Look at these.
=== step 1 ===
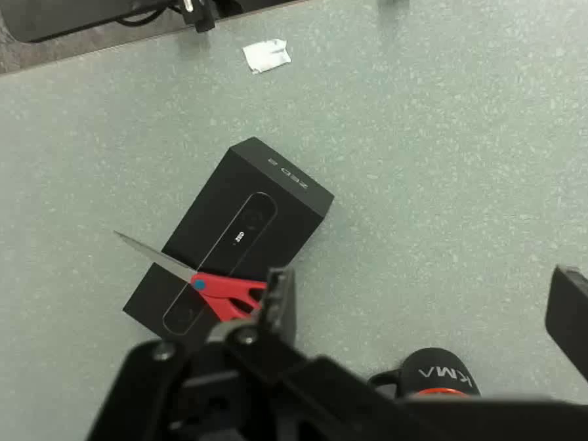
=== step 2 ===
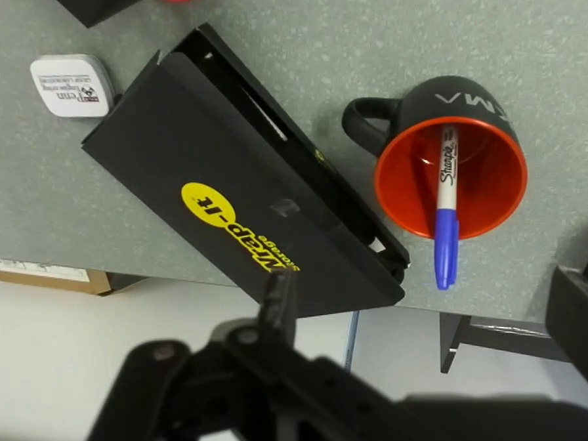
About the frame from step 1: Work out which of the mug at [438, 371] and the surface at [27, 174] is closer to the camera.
The mug at [438, 371] is nearer.
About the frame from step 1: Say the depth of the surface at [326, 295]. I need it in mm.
It's roughly 519 millimetres from the lens.
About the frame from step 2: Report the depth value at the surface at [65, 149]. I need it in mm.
Roughly 462 millimetres from the viewpoint.
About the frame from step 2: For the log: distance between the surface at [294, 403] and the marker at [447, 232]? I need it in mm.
Roughly 233 millimetres in a straight line.
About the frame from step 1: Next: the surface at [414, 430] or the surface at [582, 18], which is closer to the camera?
Pretty sure it's the surface at [414, 430].
